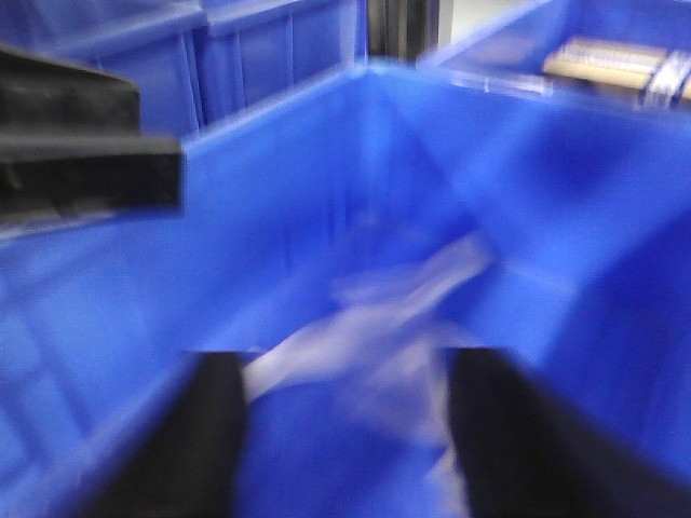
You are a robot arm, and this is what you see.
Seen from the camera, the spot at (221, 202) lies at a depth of 371 mm.
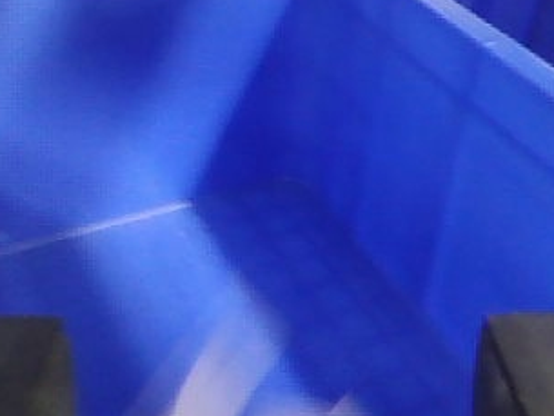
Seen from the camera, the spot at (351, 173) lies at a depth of 499 mm.
